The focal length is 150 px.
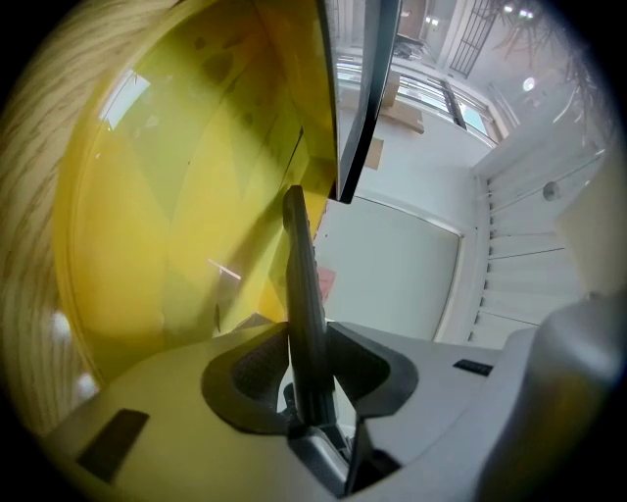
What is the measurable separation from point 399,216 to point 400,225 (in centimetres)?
13.8

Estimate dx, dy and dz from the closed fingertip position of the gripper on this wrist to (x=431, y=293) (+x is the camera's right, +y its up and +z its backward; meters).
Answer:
(1.571, -0.521, -1.471)

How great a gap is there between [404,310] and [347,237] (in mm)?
1185

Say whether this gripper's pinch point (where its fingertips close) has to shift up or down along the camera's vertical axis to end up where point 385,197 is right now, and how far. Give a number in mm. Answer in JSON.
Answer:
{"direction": "up", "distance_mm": 713}

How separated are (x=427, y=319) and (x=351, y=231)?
5.104 ft

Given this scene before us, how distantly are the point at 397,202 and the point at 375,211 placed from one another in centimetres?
30.0

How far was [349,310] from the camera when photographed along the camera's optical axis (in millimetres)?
1713

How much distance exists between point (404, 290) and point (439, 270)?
599mm

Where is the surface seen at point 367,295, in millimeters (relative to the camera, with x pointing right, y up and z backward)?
(700, -563, -1707)

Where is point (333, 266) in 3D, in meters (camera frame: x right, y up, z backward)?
(0.283, -0.204, -1.816)

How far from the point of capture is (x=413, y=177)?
5.381 ft

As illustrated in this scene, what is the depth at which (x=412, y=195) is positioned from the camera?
161.6 cm

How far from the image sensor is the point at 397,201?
1.663 metres

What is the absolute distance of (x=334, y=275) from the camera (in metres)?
1.677

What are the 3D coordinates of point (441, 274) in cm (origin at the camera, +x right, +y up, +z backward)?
(174.8, -32.5, -159.3)

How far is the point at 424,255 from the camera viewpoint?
166.5cm

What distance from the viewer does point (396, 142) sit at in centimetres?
173.3

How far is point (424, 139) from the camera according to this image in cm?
167.8

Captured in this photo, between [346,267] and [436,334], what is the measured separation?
1564 mm

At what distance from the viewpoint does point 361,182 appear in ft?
5.653

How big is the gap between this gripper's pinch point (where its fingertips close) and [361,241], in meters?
1.821
